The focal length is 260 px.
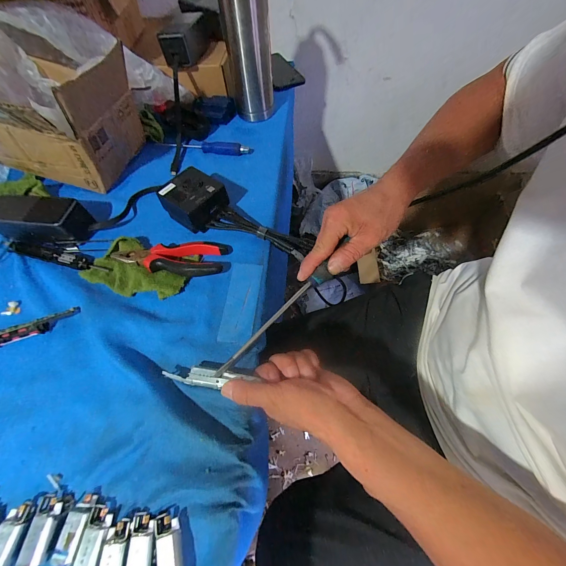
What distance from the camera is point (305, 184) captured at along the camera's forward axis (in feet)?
2.977

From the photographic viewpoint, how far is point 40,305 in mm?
341

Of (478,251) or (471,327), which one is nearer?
(471,327)

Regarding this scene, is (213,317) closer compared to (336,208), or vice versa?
(336,208)

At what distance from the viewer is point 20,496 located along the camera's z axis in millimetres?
245

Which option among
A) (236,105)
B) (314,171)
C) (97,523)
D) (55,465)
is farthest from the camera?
(314,171)

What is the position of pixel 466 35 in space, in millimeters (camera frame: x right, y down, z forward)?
(434, -587, 611)

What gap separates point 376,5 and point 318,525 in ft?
3.236

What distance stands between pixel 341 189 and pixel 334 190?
26 mm

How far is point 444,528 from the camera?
0.187 m

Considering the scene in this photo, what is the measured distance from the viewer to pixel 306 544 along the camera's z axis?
33.6 cm

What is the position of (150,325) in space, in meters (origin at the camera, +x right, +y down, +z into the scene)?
(-0.163, 0.052, 0.318)

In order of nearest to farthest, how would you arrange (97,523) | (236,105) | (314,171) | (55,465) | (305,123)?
(97,523) → (55,465) → (236,105) → (305,123) → (314,171)

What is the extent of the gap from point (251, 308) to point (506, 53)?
34.40 inches

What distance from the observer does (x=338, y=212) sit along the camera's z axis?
0.891ft

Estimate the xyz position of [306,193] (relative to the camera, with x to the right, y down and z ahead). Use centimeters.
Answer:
(8.2, -32.1, 92.4)

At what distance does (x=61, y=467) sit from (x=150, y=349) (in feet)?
0.435

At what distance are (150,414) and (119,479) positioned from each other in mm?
60

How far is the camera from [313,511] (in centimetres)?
35.6

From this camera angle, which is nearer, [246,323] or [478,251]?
[246,323]

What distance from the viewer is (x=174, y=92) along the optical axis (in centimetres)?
51.4

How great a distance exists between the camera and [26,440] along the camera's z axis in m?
0.271

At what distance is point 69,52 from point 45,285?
358 millimetres
